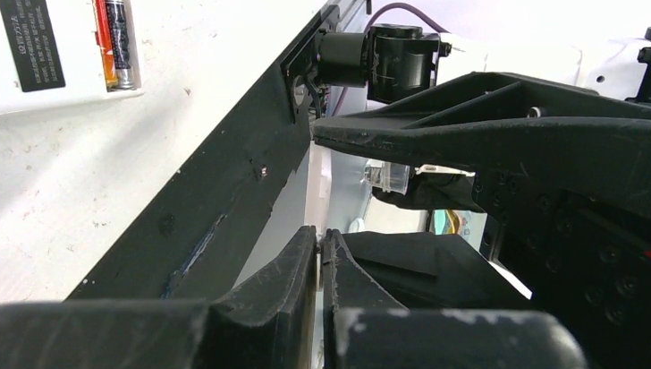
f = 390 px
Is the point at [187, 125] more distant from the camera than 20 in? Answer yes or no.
No
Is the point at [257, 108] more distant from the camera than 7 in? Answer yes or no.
Yes
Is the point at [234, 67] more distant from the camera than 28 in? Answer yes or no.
No
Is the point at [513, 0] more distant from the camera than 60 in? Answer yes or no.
No
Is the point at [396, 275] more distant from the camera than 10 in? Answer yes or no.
No
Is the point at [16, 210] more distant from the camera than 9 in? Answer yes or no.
No
